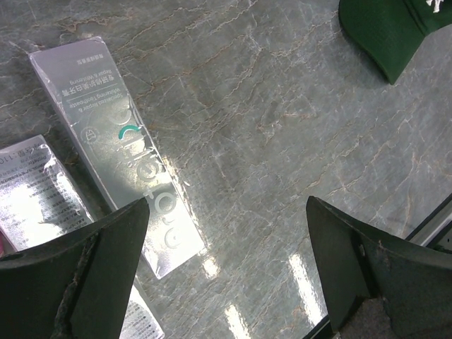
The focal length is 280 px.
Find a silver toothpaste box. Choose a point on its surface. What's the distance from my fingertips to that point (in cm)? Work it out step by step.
Where the fingertips would meet: pixel (226, 205), depth ≈ 14.9 cm
Silver toothpaste box: pixel (79, 74), depth ≈ 17.2 cm
Forward = object depth - fingertip depth = 17.2 - 14.9 = 2.3 cm
Right of the fingertips ≈ -9.3 cm
Down from the fingertips ≈ -7.9 cm
Straight-line distance = √(forward² + right² + down²) = √(2.3² + (-9.3)² + (-7.9)²) = 12.4 cm
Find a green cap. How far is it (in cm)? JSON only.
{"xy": [390, 28], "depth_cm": 32.9}
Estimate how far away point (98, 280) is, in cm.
9.4
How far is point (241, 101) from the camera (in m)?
0.273
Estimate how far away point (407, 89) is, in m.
0.412
